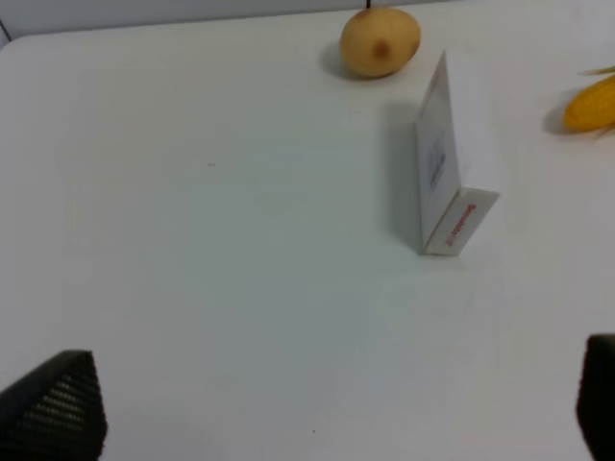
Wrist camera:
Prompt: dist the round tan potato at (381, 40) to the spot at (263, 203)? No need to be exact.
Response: 162 mm

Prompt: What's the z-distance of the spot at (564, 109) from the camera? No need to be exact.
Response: 475 mm

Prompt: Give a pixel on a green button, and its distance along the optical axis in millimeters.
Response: No green button in this image

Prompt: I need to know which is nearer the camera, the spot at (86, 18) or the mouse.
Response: Not in view

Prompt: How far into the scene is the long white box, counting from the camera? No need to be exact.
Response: 357 mm

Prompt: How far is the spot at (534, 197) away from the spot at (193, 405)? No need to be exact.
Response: 269 mm

